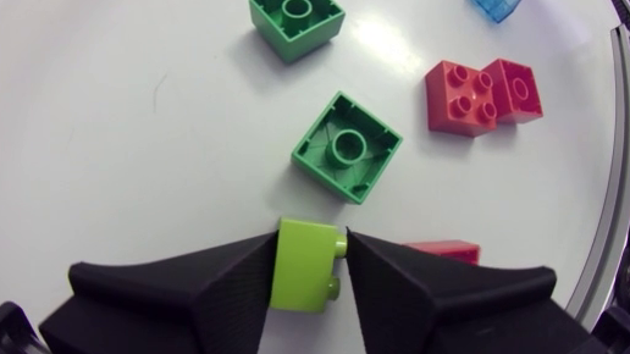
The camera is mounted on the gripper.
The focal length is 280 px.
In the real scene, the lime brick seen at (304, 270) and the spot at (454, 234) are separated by 8.3 centimeters, point to point.
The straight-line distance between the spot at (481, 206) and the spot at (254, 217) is 11.8 centimeters.
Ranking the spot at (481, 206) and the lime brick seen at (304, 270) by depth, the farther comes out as the spot at (481, 206).
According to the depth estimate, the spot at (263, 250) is 8.3 centimeters from the camera.
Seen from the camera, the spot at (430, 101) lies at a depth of 12.8 centimeters.
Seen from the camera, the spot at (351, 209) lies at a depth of 12.2 centimeters.
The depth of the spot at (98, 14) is 11.4 centimeters.
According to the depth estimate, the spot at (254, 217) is 11.7 centimeters from the camera.
